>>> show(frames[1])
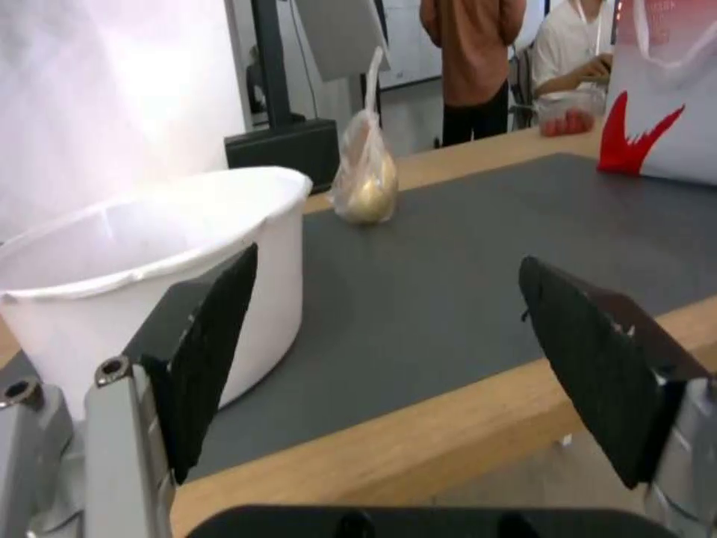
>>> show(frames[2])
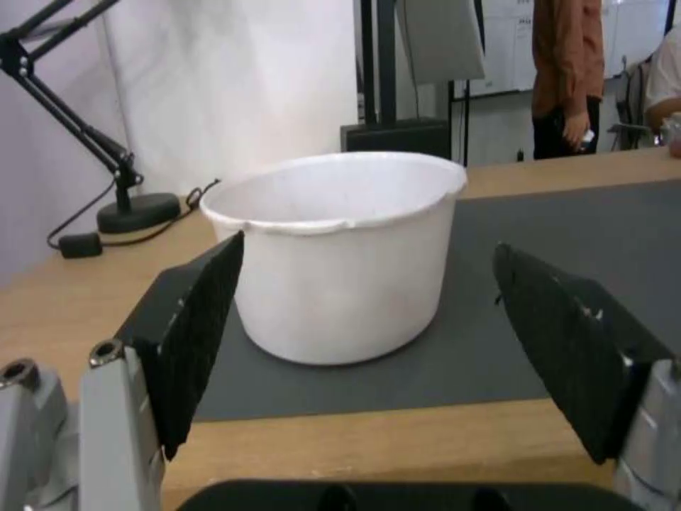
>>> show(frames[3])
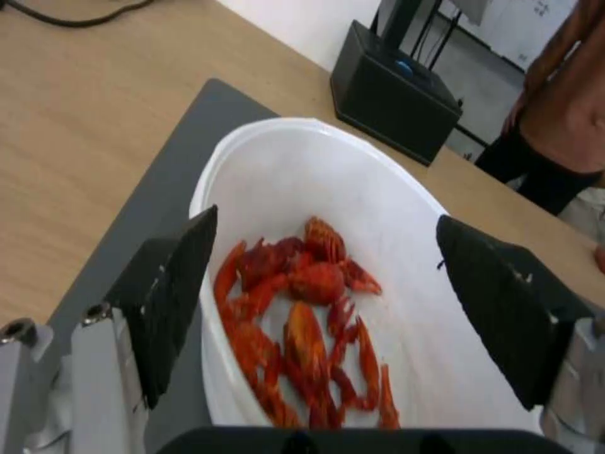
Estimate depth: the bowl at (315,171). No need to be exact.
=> It's 27 cm away.
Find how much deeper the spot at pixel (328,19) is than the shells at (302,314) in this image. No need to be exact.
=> 37 cm behind.
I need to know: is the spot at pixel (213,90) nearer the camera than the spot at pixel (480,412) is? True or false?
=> False
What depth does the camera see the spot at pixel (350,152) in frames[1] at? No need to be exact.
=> That's 48 cm.
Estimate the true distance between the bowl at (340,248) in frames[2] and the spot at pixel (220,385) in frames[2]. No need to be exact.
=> 13 cm or so.
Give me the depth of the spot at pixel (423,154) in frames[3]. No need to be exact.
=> Depth: 55 cm.
